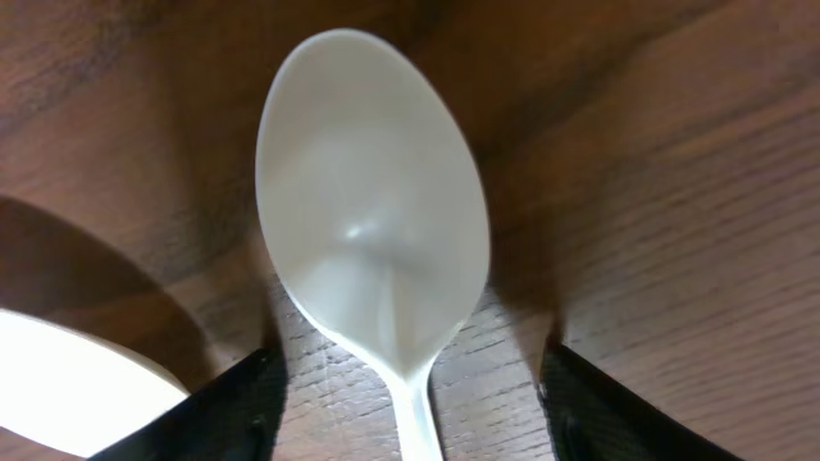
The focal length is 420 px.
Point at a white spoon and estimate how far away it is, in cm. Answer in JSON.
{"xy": [372, 199], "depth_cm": 7.8}
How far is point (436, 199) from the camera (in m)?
0.078
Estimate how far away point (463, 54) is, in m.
0.068
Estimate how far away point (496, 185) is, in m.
0.077
